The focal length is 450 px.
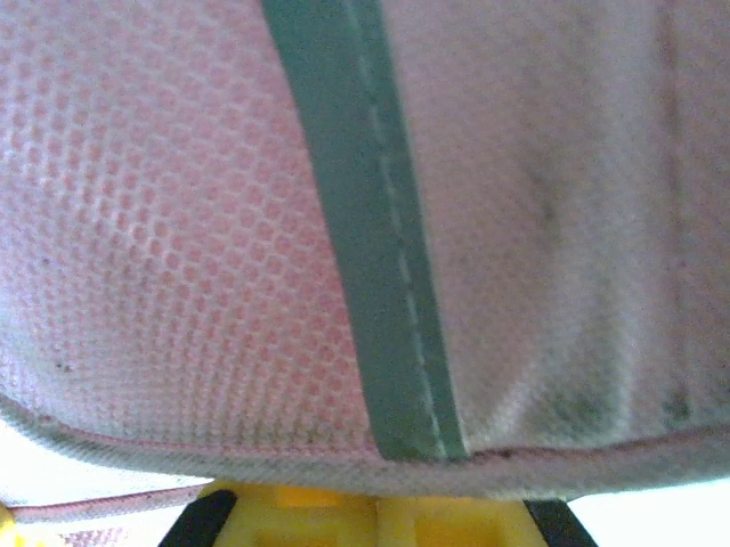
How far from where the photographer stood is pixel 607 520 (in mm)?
160

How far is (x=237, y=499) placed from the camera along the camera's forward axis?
62 mm

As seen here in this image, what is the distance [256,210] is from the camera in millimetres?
66

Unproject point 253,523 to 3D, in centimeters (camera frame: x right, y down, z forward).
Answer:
(-1.4, 3.2, 5.8)

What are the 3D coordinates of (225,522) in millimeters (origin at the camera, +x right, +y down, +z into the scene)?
(-18, 31, 57)

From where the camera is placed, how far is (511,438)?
7.1 centimetres

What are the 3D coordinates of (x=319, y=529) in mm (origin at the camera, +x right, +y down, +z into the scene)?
(-6, 32, 57)

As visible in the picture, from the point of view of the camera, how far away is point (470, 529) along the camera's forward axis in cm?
5.8

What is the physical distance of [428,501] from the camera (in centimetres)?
6.0

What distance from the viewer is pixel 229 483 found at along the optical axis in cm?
6.5

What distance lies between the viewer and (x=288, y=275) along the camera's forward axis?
6.8 cm

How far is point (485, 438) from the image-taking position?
7.1 cm
